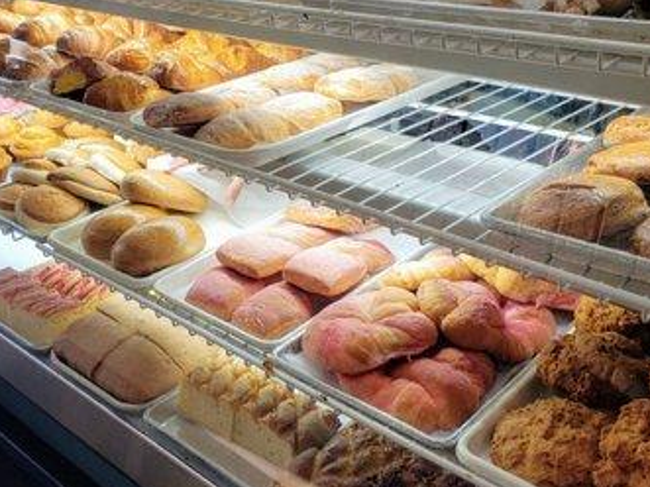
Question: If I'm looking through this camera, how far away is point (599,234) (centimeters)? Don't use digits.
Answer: one hundred eleven centimetres

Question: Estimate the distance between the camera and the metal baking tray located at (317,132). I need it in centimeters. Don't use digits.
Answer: one hundred forty-five centimetres

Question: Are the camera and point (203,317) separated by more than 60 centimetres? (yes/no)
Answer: yes

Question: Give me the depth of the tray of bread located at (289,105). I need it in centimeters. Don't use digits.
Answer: one hundred forty-nine centimetres

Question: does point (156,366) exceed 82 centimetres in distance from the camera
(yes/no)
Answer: yes

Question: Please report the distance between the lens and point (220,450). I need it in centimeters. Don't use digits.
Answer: one hundred forty-nine centimetres

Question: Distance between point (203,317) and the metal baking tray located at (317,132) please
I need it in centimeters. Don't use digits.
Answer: twenty-four centimetres

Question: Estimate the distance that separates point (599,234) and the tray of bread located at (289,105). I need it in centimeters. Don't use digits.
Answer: forty-eight centimetres

